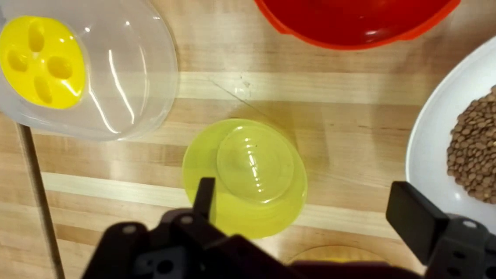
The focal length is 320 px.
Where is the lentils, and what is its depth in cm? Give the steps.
Location: (481, 149)
Opposite edges: (485, 94), (485, 202)
Size in pixels = 202 - 94 = 108 px
True size ≈ 8.6 cm
Distance from the camera = focal length · true size / size in pixels = 320 · 8.6 / 108 = 25.5 cm
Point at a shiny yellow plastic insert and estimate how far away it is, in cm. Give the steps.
Location: (43, 62)
Opposite edges: (41, 17), (41, 105)
Size in pixels = 105 - 17 = 88 px
True size ≈ 8.6 cm
Distance from the camera = focal length · true size / size in pixels = 320 · 8.6 / 88 = 31.3 cm
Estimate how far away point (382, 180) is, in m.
0.30
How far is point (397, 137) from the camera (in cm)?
28.5
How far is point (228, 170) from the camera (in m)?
0.34
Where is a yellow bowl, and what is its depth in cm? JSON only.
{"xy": [249, 175], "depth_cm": 34.0}
